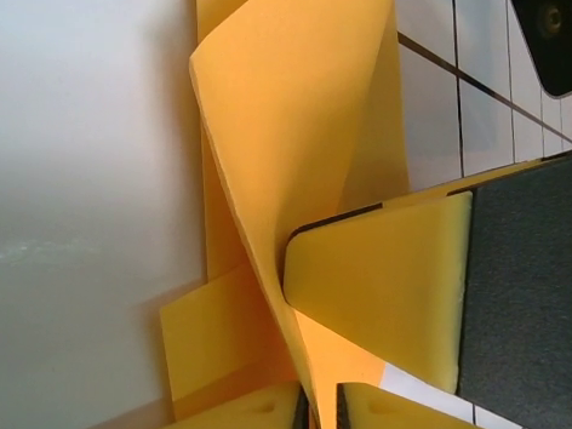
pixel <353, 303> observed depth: 4 in
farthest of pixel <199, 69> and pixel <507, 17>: pixel <507, 17>
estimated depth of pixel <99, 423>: 3 in
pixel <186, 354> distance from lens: 3 in
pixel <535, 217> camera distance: 3 in
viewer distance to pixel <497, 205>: 3 in
